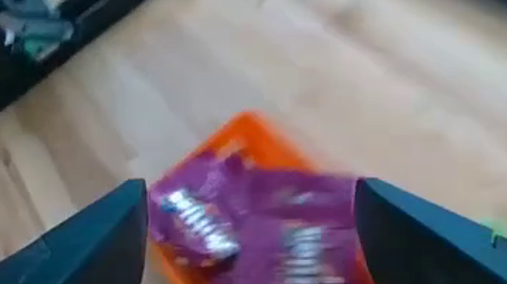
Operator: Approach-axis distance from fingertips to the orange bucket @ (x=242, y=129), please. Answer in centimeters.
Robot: About 20.9 centimeters, forward only.
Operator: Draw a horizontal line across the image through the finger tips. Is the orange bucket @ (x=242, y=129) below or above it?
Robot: In the image, the orange bucket @ (x=242, y=129) is above the finger tips.
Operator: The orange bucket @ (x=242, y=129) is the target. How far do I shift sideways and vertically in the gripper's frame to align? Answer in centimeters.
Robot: Shift 0.6 centimeters right and 6.6 centimeters down.
